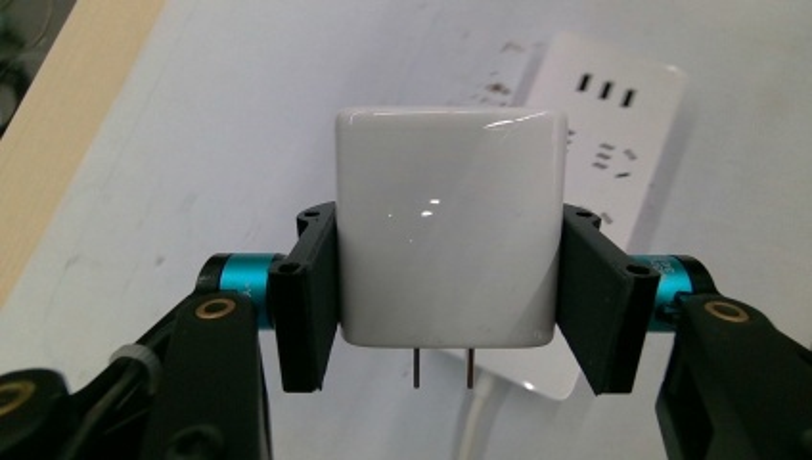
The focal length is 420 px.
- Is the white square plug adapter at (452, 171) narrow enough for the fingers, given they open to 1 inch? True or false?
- False
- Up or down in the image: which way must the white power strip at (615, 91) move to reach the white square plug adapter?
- Down
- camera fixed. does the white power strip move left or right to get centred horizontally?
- Left
